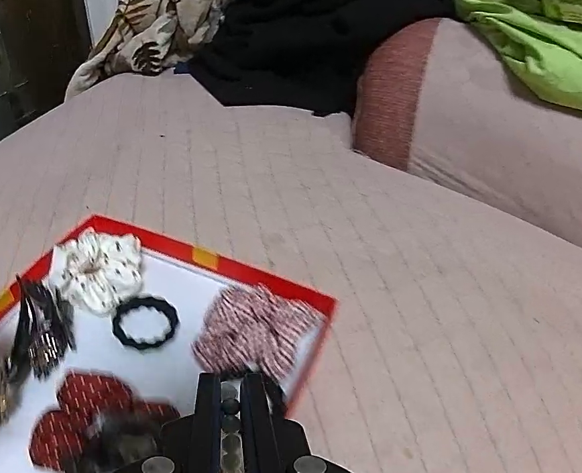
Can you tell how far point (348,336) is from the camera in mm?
337
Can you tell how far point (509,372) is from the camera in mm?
318
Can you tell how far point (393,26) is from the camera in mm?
562
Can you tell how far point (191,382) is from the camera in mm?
285
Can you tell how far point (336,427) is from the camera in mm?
274
